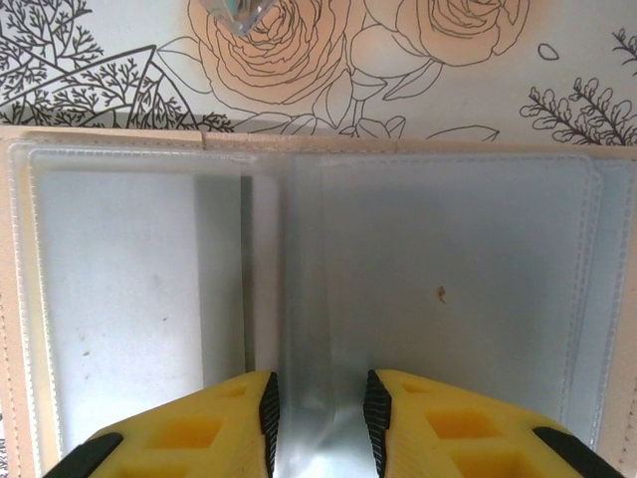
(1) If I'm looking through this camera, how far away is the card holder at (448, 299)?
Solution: 8.2 cm
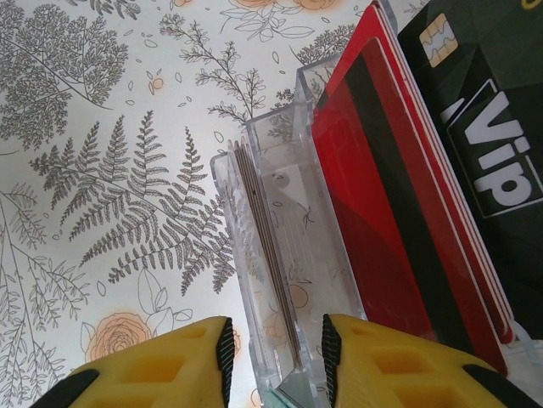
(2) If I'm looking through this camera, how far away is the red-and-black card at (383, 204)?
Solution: 9.3 cm
